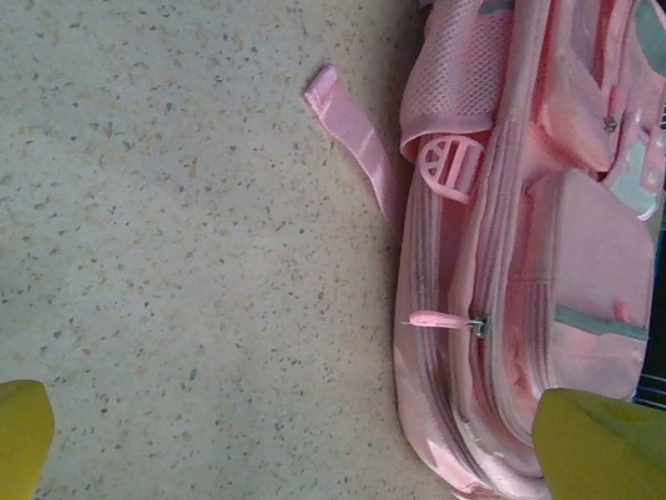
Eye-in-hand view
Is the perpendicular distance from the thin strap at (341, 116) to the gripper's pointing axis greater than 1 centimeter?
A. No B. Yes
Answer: B
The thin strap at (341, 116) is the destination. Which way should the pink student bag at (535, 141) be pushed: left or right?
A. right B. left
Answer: B
